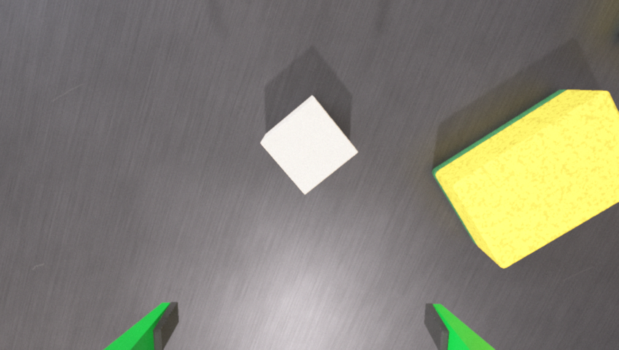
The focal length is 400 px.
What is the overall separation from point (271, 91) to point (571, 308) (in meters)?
0.248

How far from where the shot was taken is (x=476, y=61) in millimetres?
236

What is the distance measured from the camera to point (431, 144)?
0.810 ft

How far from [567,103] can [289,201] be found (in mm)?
166

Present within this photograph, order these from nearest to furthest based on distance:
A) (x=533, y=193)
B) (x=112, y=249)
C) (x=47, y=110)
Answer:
(x=533, y=193) → (x=47, y=110) → (x=112, y=249)

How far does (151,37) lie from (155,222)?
0.364 ft

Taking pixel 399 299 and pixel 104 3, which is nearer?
pixel 104 3

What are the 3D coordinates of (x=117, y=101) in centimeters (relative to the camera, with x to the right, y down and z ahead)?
(-11.3, -4.3, 23.6)

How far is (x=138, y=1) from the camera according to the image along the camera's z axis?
224mm

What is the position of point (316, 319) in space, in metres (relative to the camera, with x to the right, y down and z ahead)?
(0.005, 0.097, 0.272)

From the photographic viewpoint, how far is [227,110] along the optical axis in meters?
0.239

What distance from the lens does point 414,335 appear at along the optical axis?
0.277 metres

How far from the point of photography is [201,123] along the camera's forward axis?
240mm

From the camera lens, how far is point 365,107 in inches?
9.48

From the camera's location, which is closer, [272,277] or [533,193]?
[533,193]

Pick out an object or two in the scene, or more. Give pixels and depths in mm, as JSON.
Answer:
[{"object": "cube", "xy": [308, 145], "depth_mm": 209}, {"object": "sponge", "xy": [536, 174], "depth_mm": 213}]

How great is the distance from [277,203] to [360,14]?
0.122 m

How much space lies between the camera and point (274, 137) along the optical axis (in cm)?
20.7
